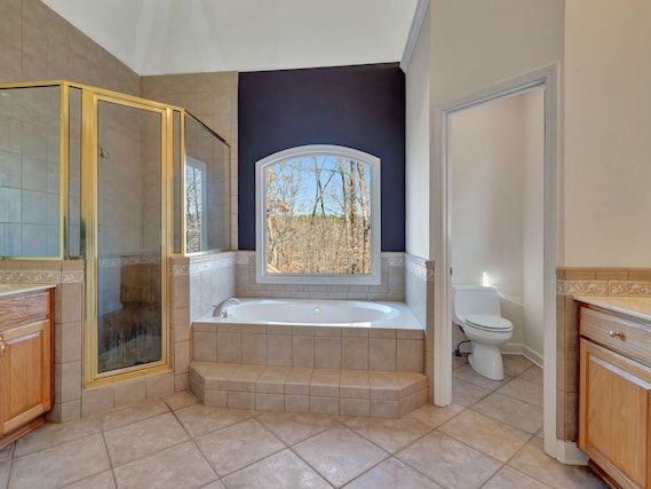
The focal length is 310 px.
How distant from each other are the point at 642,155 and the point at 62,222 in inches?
128

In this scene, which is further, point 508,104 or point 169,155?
point 508,104

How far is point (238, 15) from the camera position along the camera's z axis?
233 centimetres

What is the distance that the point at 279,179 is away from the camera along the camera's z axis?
10.6 feet

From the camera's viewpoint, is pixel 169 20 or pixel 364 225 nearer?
pixel 169 20

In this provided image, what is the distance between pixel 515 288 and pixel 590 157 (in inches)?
71.2

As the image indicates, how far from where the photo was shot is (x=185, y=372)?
2262 millimetres

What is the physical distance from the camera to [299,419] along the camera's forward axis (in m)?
1.93

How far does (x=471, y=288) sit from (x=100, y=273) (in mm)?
3114

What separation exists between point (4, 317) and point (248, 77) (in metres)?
2.84

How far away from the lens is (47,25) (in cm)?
220

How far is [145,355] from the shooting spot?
2.20 metres

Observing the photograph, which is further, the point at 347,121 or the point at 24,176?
the point at 347,121

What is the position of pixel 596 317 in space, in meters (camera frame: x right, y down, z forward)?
(1.26, 0.34, 1.50)

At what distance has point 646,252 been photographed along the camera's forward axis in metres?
1.61

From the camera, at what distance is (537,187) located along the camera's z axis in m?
2.90

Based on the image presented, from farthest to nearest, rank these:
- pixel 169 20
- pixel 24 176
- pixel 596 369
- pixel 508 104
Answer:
pixel 508 104 → pixel 169 20 → pixel 24 176 → pixel 596 369

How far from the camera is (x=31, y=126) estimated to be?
1.91 m

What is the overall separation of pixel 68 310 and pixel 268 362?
1.33 m

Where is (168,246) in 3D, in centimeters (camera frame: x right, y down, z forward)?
(-119, 2, 227)

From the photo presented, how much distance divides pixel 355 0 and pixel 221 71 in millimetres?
1601

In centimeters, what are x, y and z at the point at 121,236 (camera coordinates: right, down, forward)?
(-151, -6, 221)

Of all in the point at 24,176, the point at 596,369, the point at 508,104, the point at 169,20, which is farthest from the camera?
the point at 508,104
